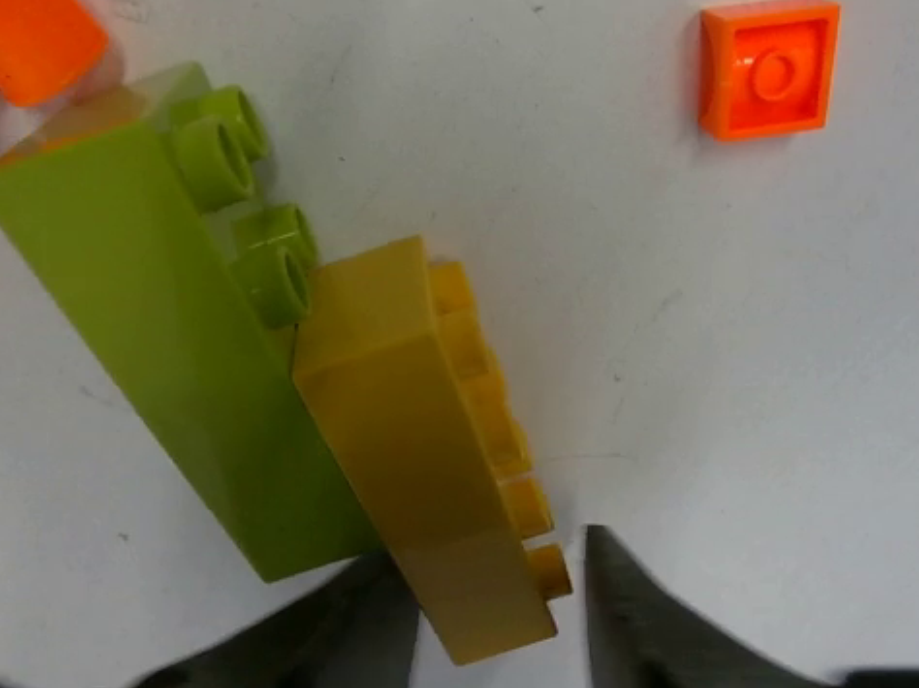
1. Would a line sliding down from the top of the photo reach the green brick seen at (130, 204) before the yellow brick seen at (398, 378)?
yes
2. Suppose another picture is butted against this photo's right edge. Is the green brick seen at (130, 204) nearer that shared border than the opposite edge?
no
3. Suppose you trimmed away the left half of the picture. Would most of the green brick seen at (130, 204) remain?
no
